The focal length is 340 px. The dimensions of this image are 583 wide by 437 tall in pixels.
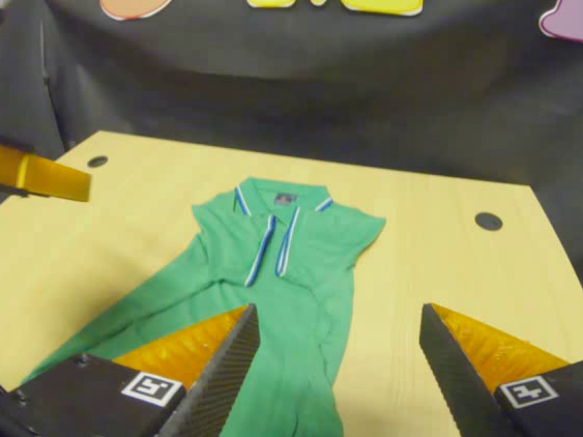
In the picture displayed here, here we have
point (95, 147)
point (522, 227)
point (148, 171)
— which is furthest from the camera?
point (95, 147)

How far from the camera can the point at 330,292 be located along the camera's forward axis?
418mm

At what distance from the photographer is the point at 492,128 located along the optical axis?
540mm

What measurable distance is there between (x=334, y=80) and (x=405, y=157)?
0.775ft

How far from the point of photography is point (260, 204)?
56.4 cm

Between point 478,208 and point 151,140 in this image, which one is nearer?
point 478,208

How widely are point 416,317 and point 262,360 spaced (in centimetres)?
19.7

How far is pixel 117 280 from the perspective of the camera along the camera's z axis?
427 millimetres

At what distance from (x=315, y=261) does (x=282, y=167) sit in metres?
0.290

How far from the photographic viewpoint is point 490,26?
39.3 centimetres

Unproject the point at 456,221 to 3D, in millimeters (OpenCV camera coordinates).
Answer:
(284, 13, 529)

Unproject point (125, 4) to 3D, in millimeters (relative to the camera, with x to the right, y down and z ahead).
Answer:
(-438, -549, 571)

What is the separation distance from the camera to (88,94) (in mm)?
805

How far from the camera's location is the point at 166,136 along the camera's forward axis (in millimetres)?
822

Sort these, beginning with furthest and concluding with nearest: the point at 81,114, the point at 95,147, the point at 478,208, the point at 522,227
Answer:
1. the point at 81,114
2. the point at 95,147
3. the point at 478,208
4. the point at 522,227

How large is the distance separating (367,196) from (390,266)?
0.607 ft

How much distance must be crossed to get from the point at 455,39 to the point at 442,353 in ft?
1.851

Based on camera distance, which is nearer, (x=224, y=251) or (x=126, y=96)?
(x=224, y=251)

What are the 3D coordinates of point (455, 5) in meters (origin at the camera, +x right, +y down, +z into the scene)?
(0.262, -0.393, 0.390)

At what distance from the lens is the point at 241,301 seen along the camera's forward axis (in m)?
0.408

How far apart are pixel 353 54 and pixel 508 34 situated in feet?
0.957

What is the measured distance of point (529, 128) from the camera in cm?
50.7

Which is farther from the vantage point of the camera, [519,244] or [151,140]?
[151,140]
